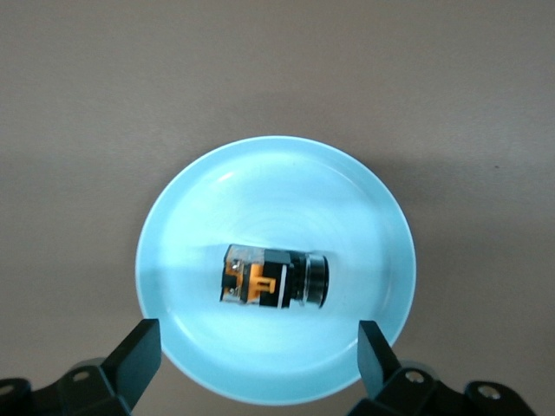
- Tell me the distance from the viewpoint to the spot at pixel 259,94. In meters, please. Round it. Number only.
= 0.22
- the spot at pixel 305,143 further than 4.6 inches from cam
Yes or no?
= Yes.
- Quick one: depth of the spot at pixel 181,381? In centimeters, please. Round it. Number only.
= 25
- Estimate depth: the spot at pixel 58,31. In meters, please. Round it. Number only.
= 0.22
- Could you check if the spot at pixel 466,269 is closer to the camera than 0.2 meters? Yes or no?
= No.
